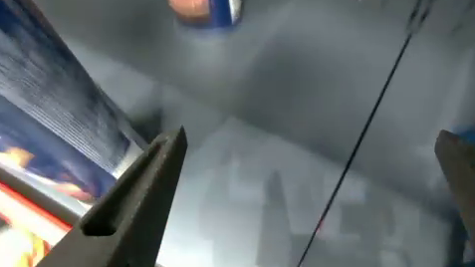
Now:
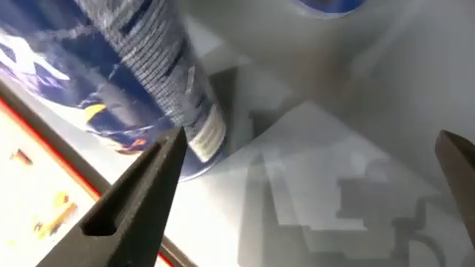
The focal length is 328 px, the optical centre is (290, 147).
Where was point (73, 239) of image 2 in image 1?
on the gripper
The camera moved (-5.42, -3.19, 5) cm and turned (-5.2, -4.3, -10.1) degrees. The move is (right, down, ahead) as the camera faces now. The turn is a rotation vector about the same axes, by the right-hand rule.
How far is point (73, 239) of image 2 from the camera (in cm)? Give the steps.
In image 1: it moves with the camera, so can't triangulate
Depth by eye: about 7.2 cm
